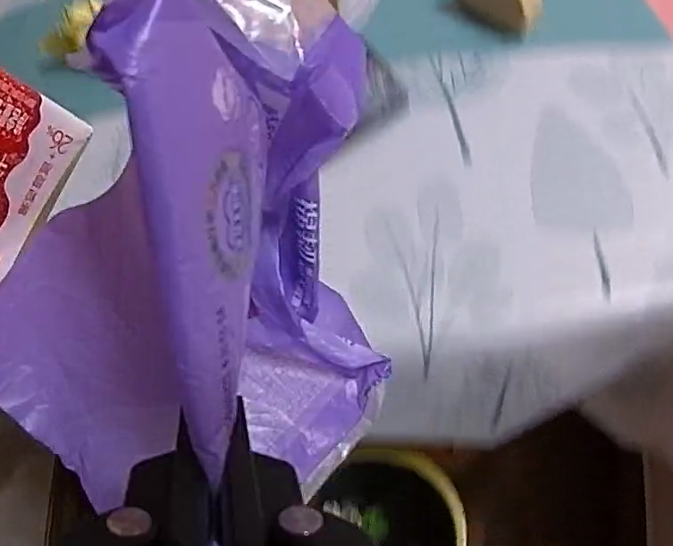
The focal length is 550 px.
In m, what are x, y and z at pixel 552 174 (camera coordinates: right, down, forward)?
(0.119, -0.051, 0.276)

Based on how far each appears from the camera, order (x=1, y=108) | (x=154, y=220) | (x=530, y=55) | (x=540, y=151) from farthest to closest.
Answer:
(x=530, y=55) > (x=540, y=151) > (x=1, y=108) > (x=154, y=220)

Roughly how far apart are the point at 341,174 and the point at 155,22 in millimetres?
230

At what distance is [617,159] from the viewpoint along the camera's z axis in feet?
0.901

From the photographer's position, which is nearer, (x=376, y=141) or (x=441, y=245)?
(x=441, y=245)

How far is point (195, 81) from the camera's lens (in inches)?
2.99

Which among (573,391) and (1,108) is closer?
(1,108)

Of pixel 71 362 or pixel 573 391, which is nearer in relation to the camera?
pixel 71 362

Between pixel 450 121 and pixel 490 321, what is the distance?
0.399 ft

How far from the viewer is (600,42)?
0.319m

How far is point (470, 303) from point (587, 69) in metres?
0.184

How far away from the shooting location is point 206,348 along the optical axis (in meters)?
0.084

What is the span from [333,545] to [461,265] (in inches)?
7.93

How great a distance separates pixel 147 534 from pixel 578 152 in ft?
0.940

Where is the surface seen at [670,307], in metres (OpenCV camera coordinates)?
(0.171, 0.017, 0.238)

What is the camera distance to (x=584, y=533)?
732 millimetres

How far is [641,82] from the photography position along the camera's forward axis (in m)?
0.298

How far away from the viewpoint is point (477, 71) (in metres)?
0.320

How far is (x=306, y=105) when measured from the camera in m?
0.102

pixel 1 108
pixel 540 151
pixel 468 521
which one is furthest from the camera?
pixel 468 521

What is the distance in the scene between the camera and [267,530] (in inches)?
3.00

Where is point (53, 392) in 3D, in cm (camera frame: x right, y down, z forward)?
(-6.1, 2.7, 10.6)
